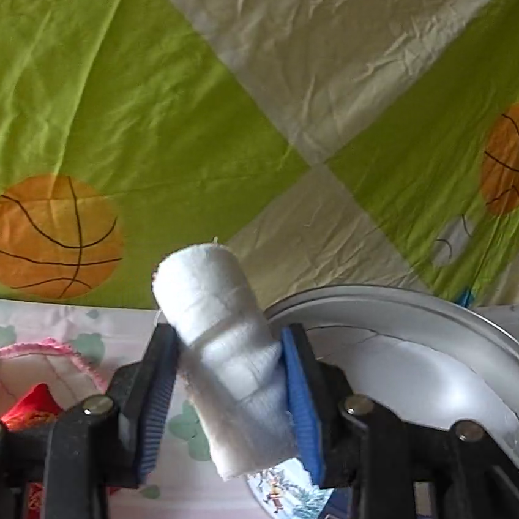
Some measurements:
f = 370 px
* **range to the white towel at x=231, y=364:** 11 cm.
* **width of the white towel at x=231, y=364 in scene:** 3 cm.
